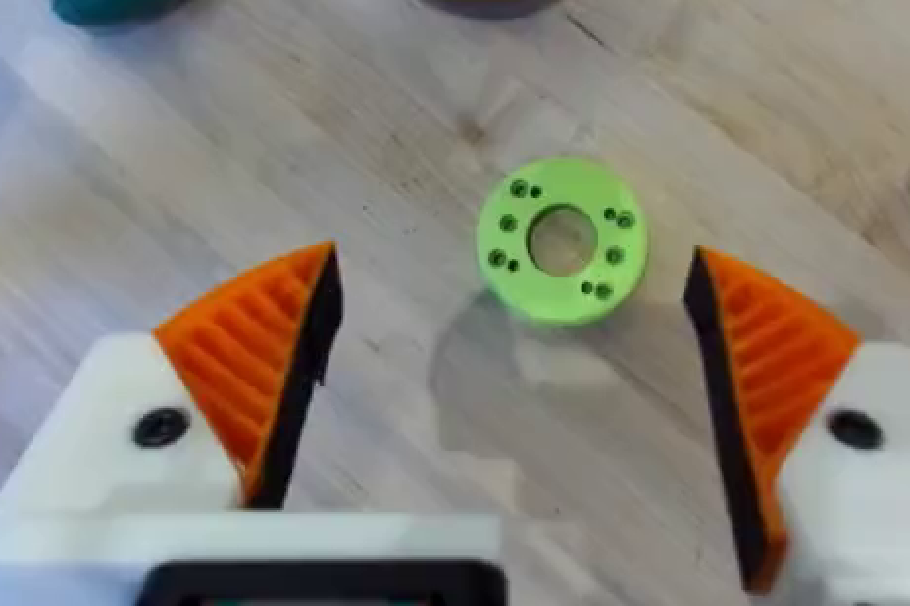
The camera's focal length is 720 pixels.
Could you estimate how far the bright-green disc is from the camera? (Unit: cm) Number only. 38.9
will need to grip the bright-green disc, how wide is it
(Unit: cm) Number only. 8.7
